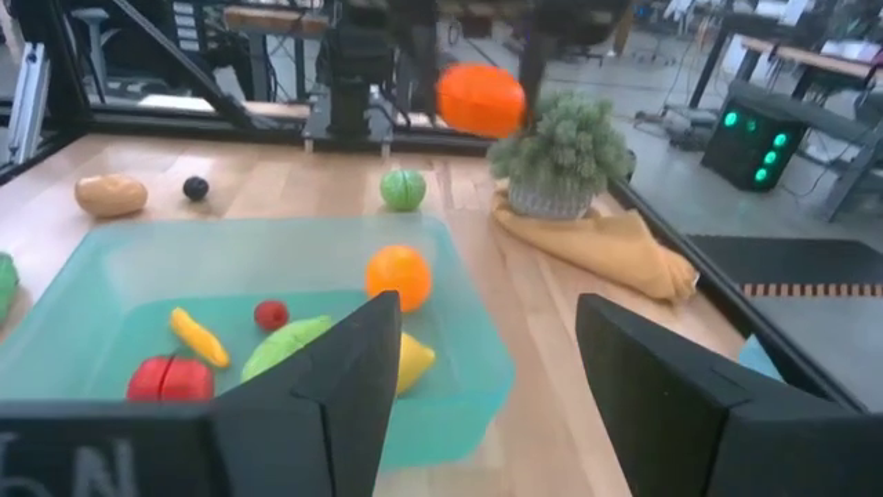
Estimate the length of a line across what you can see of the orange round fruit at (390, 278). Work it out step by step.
Real span ≈ 5.1 cm
Opposite edges: (366, 278), (431, 278)
Apparent span = 431 − 366 = 65 px
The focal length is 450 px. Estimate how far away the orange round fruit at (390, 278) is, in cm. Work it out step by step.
Distance = focal length × real span / apparent span = 450 × 5.1 / 65 = 35.3 cm
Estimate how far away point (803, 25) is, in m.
3.145
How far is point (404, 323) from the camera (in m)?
0.355
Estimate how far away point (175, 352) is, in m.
0.308
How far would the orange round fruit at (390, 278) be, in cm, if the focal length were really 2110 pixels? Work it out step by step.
Distance = focal length × real span / apparent span = 2110 × 5.1 / 65 = 165.6 cm
